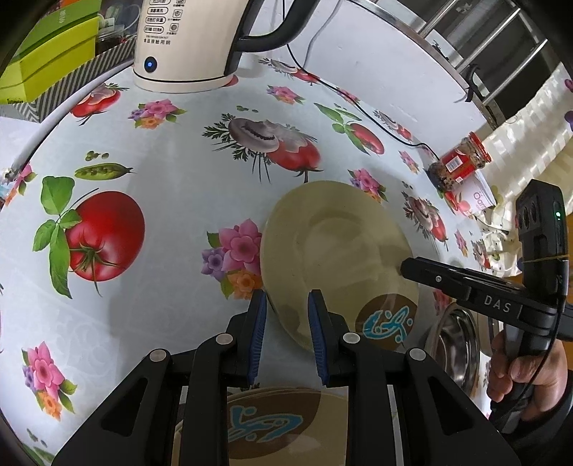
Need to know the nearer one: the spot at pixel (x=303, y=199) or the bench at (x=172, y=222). The bench at (x=172, y=222) is in front.
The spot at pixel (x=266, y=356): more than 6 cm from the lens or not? yes
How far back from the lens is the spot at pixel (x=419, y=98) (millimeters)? That's 407 mm.
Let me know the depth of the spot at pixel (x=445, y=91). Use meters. About 0.358 m from the camera.
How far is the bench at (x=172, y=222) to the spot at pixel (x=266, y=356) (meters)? Best guess: 0.108 m.
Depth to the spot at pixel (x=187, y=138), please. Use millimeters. It's 168 mm away.
